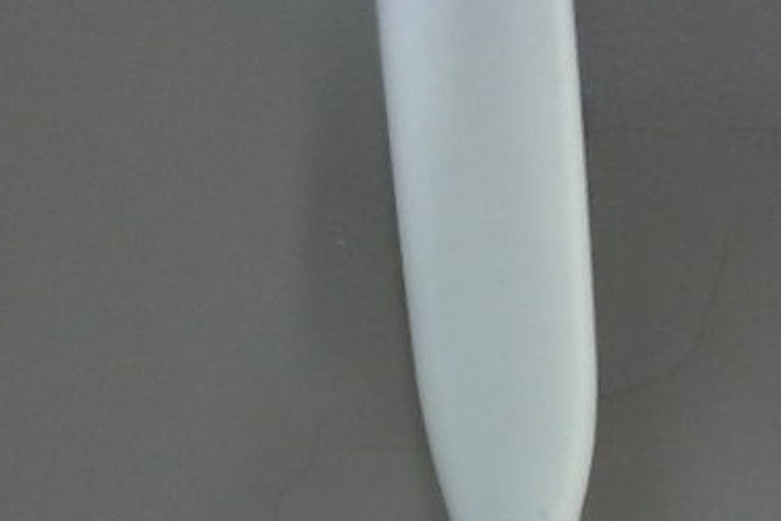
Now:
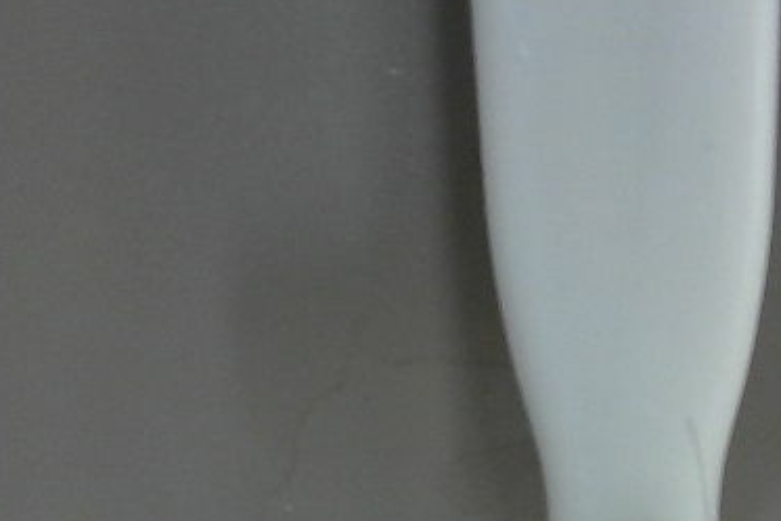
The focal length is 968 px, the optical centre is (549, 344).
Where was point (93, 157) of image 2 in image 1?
[132, 309]
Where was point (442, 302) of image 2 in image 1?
[381, 405]
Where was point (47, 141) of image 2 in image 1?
[100, 299]
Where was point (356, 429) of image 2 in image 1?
[321, 501]
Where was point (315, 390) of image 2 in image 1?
[290, 472]
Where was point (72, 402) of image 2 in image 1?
[116, 485]
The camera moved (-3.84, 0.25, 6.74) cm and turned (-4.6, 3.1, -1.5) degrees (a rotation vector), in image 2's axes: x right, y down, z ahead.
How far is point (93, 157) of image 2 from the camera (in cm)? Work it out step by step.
Match in image 1: (132, 309)
Lens distortion: small
Without the rotation = (132, 309) rotated by (4.6, -3.1, 1.5) degrees = (67, 217)
Parallax in y = 217 − 157 = 60 px
Pixels from centre = 217 − 344 = -127 px
Depth = (focal length × move down − pixels from centre × move ahead) ÷ parallax = (968 × 0.25 − (-127) × 6.74) ÷ 60 = (242 − (-855.98)) ÷ 60 = 1097.98 ÷ 60 = 18.3 cm
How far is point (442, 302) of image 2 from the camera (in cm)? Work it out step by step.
Match in image 1: (381, 405)
Lens distortion: small
Without the rotation = (381, 405) rotated by (4.6, -3.1, 1.5) degrees = (326, 322)
Parallax in x = 326 − 442 = -116 px
Pixels from centre = 326 − 549 = -223 px
Depth = (focal length × move right − pixels from centre × move ahead) ÷ parallax = (968 × (-3.84) − (-223) × 6.74) ÷ (-116) = (-3717.12 − (-1503.02)) ÷ (-116) = -2214.1 ÷ (-116) = 19.1 cm
